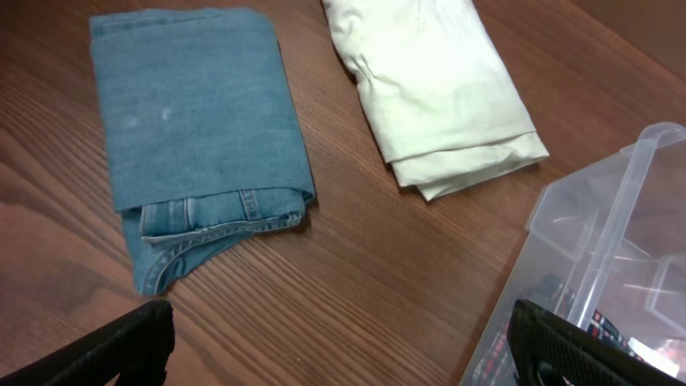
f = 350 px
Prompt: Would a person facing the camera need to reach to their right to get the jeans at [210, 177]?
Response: yes

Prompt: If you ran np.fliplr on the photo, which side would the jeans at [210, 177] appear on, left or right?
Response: right

